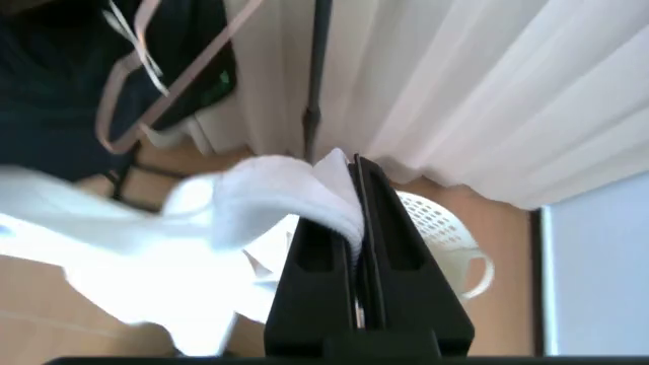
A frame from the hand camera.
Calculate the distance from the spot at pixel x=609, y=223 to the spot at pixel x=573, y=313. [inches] approx. 13.2 inches
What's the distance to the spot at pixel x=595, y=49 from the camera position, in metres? approx. 0.617 metres
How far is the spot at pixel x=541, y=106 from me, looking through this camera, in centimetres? approx. 80.5 centimetres
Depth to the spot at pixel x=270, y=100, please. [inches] approx. 40.7 inches
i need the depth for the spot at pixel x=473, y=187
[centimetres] approx. 133.7 centimetres
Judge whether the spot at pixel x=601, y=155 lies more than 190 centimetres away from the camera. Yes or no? no
